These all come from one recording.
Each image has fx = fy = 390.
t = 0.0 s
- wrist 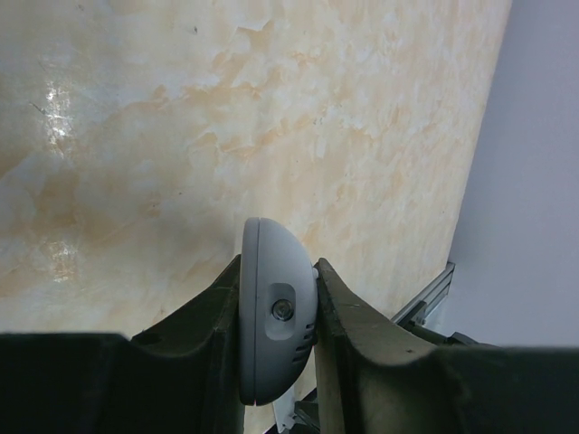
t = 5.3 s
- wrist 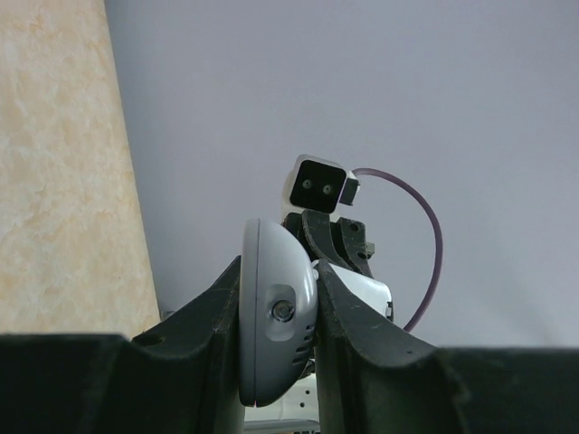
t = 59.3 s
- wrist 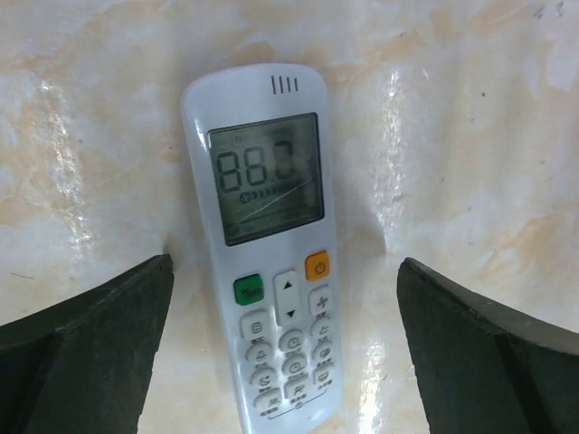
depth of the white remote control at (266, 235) Around 13.1 centimetres.
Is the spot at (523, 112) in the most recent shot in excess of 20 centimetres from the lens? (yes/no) No.
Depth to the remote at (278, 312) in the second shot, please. Around 9.6 centimetres.
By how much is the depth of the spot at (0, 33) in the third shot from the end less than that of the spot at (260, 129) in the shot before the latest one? 71.1 centimetres.
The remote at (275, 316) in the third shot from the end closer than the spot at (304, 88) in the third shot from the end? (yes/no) Yes.
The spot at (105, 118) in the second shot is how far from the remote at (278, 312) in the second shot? Around 71.1 centimetres.
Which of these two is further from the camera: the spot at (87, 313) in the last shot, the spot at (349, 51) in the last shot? The spot at (349, 51) in the last shot.
